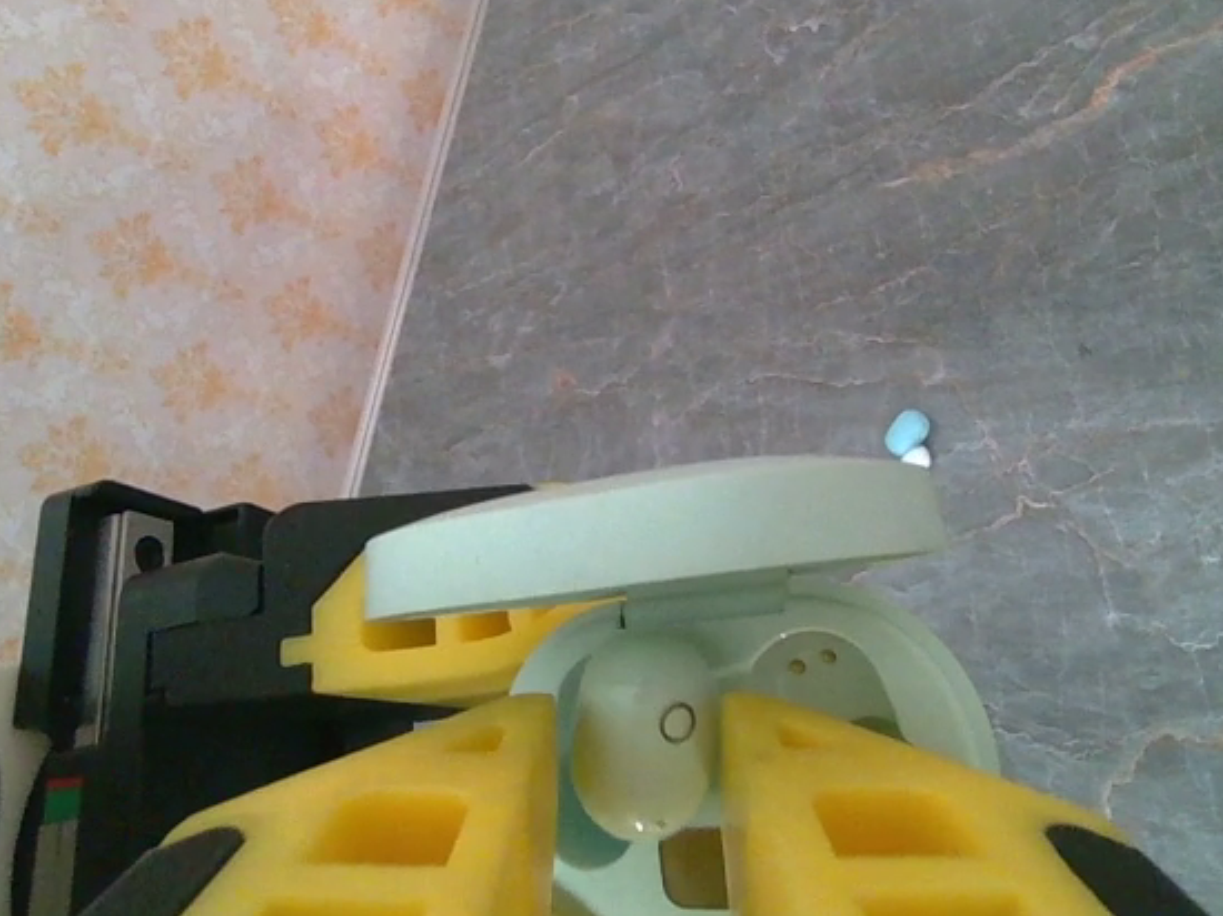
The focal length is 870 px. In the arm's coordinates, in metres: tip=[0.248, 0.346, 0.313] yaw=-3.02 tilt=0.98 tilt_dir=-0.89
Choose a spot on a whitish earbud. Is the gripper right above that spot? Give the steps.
Whitish earbud: pixel (632, 737)
Where the gripper would land: (639, 733)
Error right in the image ≈ 0.002 m
Error up in the image ≈ 0.000 m
Image right, in the arm's axes = (cos(yaw), sin(yaw)) = (cos(-3.02), sin(-3.02)) = (-0.993, -0.121)
Image up, in the arm's axes = (-sin(yaw), cos(yaw)) = (0.121, -0.993)
Move = error right × image right + error up × image up = 0.002 × (-0.993, -0.121) + 0.000 × (0.121, -0.993) = (-0.002, 0.000) m
Target = tip + move = (0.248, 0.346) + (-0.002, 0.000) = (0.246, 0.346) m
Distance to move = √((-0.002)² + 0.000²) = 0.002 m
Lined up (within 0.02 m)? 0.002 < 0.02, so yes
